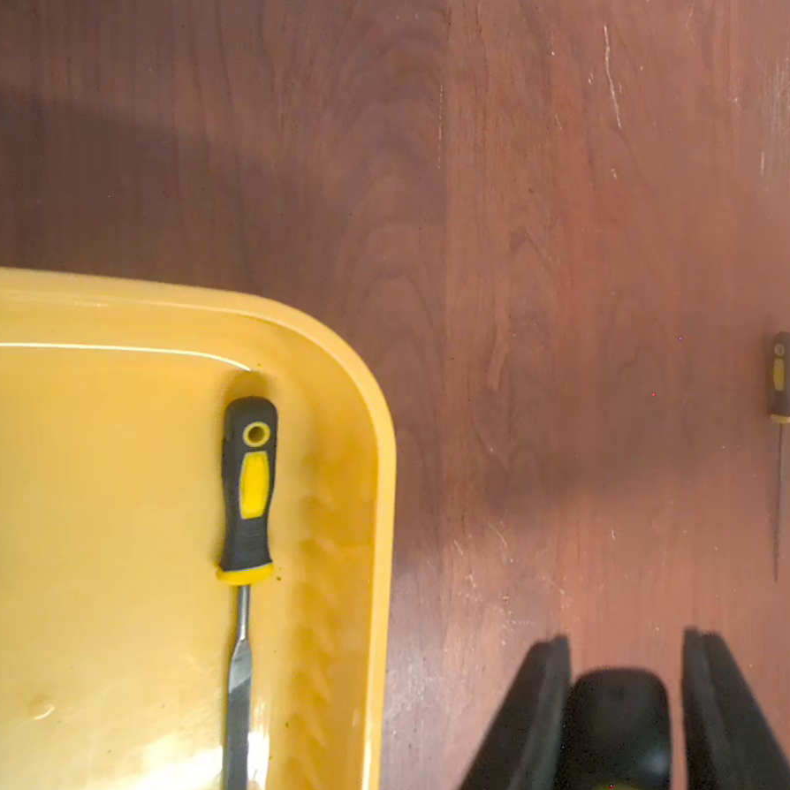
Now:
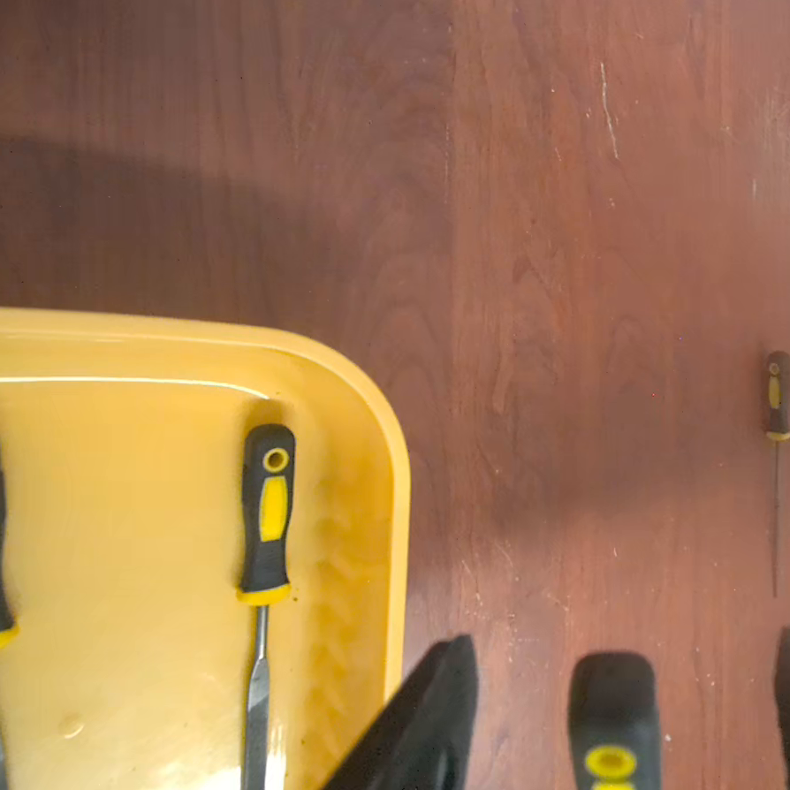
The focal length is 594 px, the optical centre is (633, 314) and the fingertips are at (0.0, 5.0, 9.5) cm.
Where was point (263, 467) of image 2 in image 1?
[243, 441]
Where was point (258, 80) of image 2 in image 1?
[238, 32]
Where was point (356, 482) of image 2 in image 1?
[342, 459]
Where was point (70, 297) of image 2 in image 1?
[34, 257]
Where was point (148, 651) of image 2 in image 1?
[122, 631]
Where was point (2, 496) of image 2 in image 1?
out of view
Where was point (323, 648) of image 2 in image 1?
[308, 629]
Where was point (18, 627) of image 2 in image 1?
out of view
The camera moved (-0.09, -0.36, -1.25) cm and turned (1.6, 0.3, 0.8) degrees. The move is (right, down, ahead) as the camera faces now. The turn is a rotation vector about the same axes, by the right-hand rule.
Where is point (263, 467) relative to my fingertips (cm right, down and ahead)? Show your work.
In image 1: (243, 441)
Lens distortion: small
Corrected for the turn = (243, 441) rotated by (-1.6, -0.3, -0.8) degrees = (238, 464)
Shift in x = 238 − 263 = -25 px
Pixels from centre = 238 − 633 = -395 px
Depth = (focal length × move right − pixels from centre × move ahead) ÷ shift = (594 × (-0.09) − (-395) × (-1.25)) ÷ (-25) = (-53.46 − 493.75) ÷ (-25) = -547.21 ÷ (-25) = 21.9 cm
Right of the camera ≈ -13.7 cm
Down from the camera ≈ 5.3 cm
Offset = (right, down, depth) − fingertips = (-13.7, 5.3, 21.9) − (0.0, 5.0, 9.5) = (-13.7, 0.3, 12.4) cm
Would closing now pinch that exact spot? no
